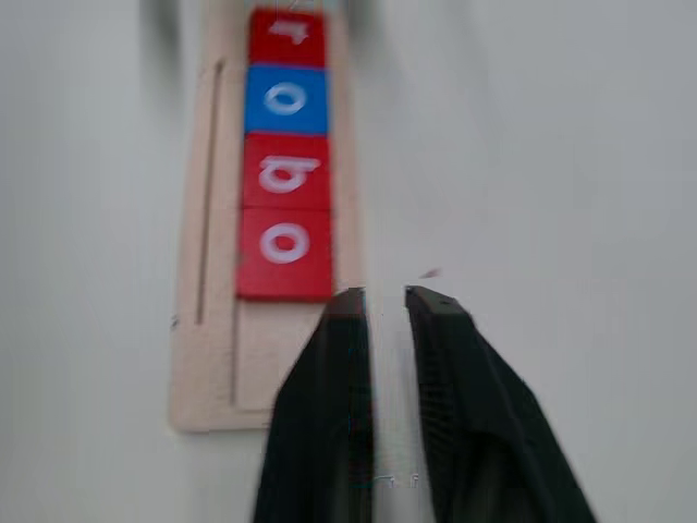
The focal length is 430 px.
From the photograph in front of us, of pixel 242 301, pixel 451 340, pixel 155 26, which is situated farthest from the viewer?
pixel 155 26

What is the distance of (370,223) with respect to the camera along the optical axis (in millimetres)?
156

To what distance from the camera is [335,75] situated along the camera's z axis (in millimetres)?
175

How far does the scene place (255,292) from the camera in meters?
0.134

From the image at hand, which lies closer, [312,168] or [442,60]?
[312,168]

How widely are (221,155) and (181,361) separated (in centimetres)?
7.2

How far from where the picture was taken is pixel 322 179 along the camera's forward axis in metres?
0.153

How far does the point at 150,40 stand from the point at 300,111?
71mm

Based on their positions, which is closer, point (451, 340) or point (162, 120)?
point (451, 340)

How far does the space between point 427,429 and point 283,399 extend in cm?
3.3

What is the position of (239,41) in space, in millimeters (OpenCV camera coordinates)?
(-42, -89, 172)

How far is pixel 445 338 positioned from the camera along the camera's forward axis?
0.246 ft

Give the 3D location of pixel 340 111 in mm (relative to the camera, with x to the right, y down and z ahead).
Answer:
(-1, -59, 169)

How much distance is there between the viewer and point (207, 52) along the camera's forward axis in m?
0.167

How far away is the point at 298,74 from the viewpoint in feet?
0.547

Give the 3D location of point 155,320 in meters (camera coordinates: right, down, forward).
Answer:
(-0.059, 0.019, 0.135)

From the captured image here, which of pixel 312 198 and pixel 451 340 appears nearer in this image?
pixel 451 340

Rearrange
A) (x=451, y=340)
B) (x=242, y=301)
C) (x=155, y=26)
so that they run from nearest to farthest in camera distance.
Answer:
1. (x=451, y=340)
2. (x=242, y=301)
3. (x=155, y=26)

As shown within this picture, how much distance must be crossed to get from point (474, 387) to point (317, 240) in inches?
3.41

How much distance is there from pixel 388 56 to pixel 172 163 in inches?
4.06

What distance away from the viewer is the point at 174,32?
17.4cm

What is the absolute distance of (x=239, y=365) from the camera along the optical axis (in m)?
0.131

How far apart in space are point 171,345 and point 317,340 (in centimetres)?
7.4
